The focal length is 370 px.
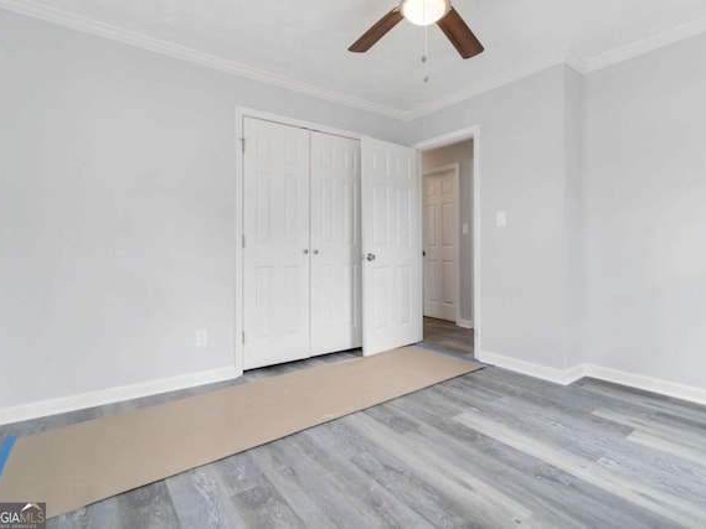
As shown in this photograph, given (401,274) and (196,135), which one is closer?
(196,135)

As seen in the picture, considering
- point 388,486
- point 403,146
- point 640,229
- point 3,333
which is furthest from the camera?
point 403,146

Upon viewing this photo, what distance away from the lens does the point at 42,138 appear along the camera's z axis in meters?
2.28

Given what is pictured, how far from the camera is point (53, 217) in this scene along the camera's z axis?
2.31m

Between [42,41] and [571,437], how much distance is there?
3.77 meters

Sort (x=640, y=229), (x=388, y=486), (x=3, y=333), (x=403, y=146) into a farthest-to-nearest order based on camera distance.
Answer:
1. (x=403, y=146)
2. (x=640, y=229)
3. (x=3, y=333)
4. (x=388, y=486)

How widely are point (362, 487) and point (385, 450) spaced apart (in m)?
0.31

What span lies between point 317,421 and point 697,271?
258 centimetres

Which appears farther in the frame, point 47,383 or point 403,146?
point 403,146

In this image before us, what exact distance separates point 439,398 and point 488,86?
256 cm

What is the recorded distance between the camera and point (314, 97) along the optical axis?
3355 millimetres

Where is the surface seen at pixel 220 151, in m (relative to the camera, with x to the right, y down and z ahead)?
(-1.00, -0.86, 2.87)

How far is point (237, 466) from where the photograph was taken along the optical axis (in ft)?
5.74

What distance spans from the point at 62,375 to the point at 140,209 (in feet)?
3.72

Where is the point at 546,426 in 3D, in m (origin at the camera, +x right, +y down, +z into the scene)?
(1.09, 0.91, 2.07)

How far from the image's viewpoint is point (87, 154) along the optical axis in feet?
7.89

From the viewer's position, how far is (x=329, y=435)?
2026 millimetres

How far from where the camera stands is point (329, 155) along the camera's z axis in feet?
11.4

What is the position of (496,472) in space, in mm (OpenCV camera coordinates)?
(646, 932, 1657)

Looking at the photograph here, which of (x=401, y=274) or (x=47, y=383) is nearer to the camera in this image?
(x=47, y=383)

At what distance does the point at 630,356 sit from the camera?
266 centimetres

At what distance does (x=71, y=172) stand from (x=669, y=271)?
3.91m

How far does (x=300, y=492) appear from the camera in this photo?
61.4 inches
